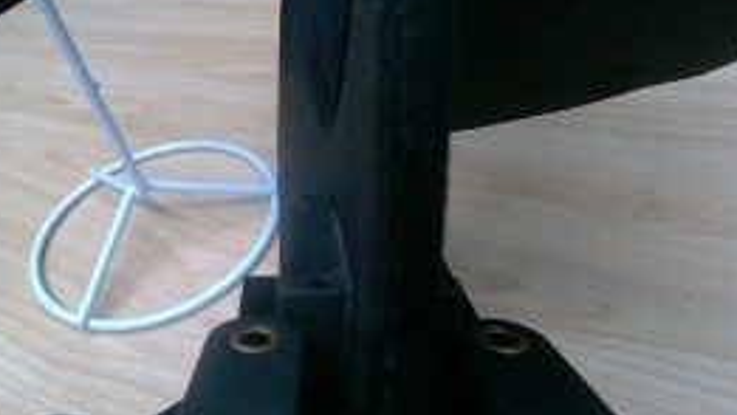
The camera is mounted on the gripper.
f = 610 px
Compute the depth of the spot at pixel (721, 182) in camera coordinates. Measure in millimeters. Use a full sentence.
The camera is separated from the spot at pixel (721, 182) by 292 millimeters.
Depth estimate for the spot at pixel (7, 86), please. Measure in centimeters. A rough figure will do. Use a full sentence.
The spot at pixel (7, 86) lies at roughly 47 centimeters from the camera.
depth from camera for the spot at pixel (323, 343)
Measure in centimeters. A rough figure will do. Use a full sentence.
The spot at pixel (323, 343) is at a depth of 8 centimeters.
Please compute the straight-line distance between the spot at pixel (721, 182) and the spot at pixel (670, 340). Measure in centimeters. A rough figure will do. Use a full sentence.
Measured in 3D, the distance from the spot at pixel (721, 182) to the spot at pixel (670, 340) is 9 centimeters.
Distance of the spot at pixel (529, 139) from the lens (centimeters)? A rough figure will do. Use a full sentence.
The z-distance from the camera to the spot at pixel (529, 139) is 33 centimeters.
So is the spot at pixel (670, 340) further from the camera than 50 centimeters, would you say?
No.
